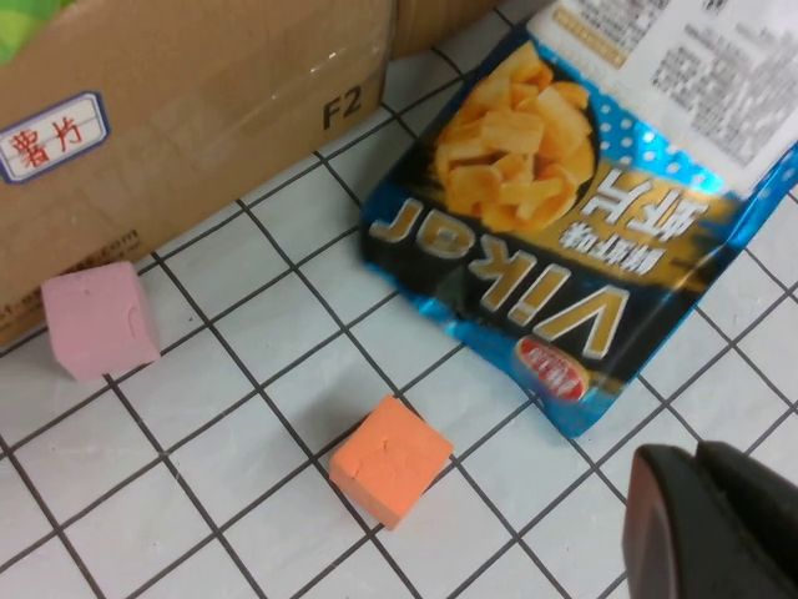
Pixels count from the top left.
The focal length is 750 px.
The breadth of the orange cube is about 3.4 centimetres.
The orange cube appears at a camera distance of 28.8 centimetres.
